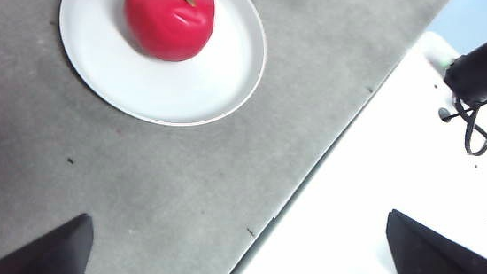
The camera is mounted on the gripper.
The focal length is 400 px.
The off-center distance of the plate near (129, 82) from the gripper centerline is 9.8 cm left.
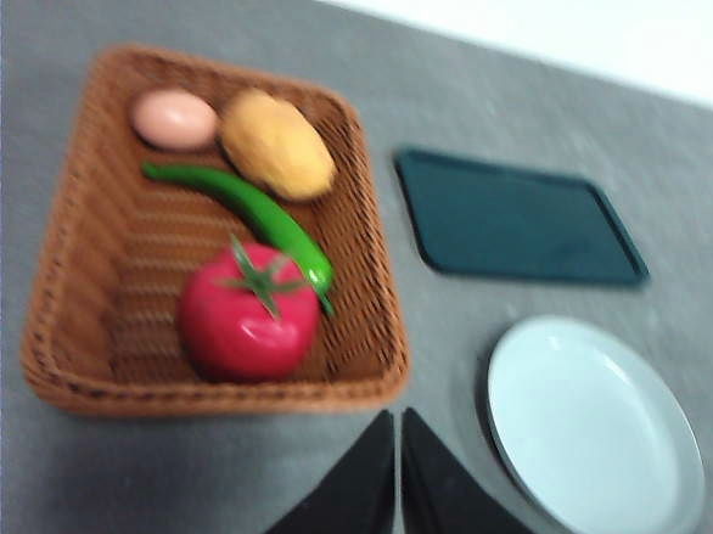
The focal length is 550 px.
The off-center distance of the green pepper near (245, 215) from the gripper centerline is 11.0 cm left.
